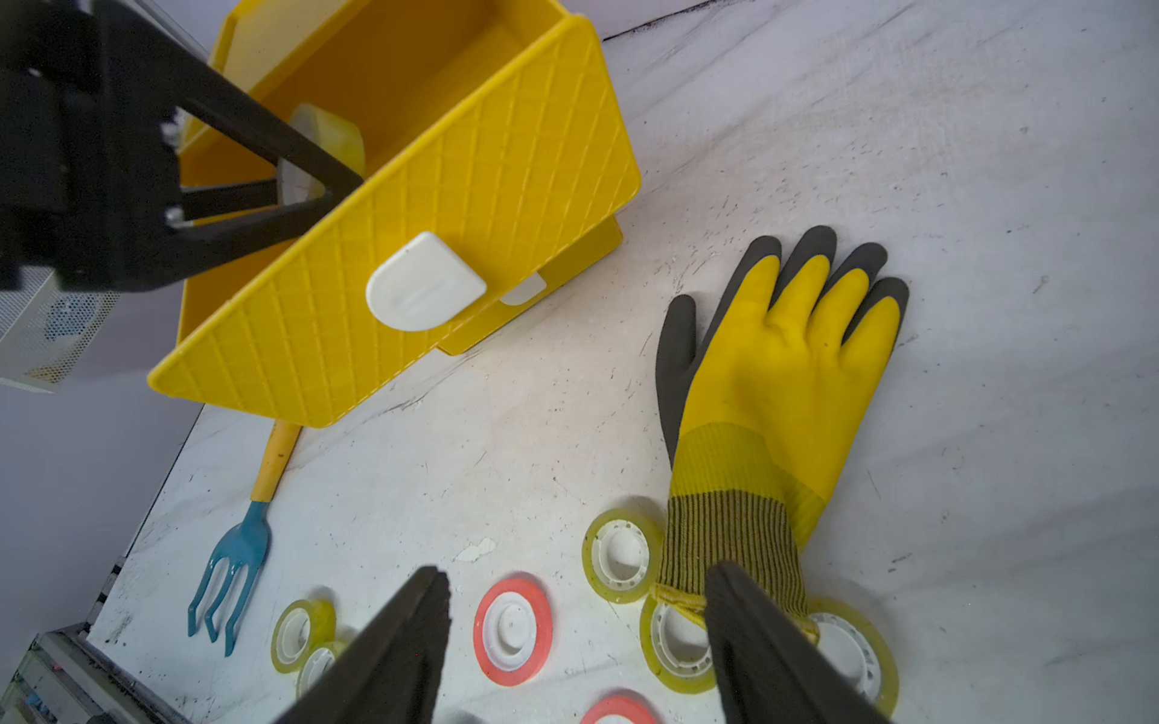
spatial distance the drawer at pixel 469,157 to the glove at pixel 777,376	192 mm.
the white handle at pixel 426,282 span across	38 mm.
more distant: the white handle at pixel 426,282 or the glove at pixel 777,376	The glove.
